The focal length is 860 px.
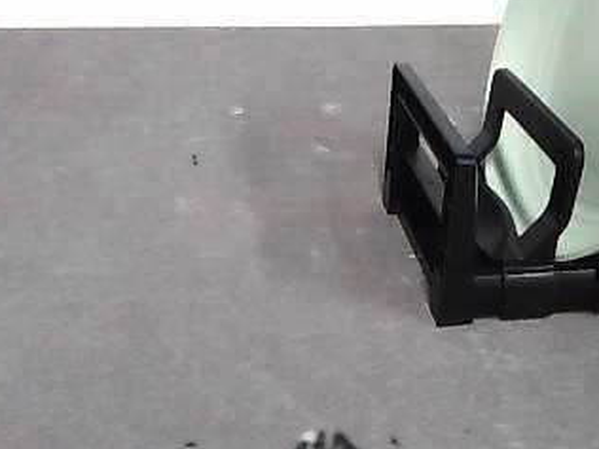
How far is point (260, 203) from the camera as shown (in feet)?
1.522

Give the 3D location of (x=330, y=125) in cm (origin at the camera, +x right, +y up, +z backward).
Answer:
(2.0, 6.4, -56.4)

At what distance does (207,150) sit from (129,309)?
0.176m

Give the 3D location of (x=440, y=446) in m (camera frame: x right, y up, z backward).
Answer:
(0.050, -0.079, -0.299)

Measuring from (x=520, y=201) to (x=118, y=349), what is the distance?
8.30 inches

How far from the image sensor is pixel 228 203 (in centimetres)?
46.3

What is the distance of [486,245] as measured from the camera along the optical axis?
38.2 centimetres

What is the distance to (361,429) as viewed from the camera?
0.307m

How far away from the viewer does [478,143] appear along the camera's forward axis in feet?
1.466

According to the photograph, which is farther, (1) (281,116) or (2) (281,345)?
(1) (281,116)

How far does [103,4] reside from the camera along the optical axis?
2.444 feet

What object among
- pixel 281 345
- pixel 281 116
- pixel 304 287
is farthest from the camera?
pixel 281 116

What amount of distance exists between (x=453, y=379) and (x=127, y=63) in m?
0.424

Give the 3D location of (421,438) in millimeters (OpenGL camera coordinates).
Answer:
(44, -77, -303)

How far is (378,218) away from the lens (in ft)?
1.488

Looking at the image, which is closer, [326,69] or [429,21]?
[326,69]

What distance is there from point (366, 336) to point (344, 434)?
0.064m

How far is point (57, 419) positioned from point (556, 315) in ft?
0.699

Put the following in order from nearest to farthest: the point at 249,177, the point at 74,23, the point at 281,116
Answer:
the point at 249,177 → the point at 281,116 → the point at 74,23

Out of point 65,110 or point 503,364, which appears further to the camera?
point 65,110

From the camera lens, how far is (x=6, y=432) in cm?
30.2

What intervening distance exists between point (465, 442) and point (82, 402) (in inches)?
5.55

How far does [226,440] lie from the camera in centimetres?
30.1
